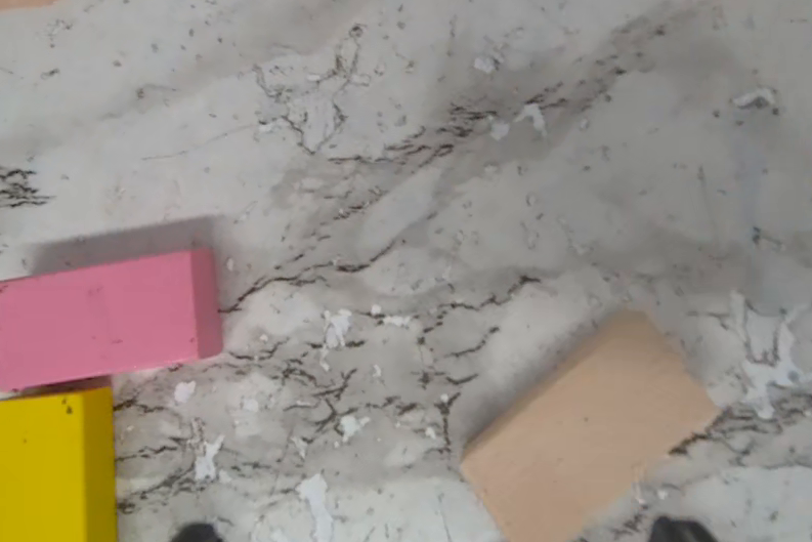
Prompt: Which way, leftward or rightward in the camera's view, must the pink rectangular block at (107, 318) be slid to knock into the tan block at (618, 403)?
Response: Rightward.

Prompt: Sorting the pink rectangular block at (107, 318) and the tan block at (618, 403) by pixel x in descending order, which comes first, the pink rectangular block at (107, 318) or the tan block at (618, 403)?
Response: The tan block.

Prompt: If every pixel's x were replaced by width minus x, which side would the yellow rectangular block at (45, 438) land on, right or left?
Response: Right.

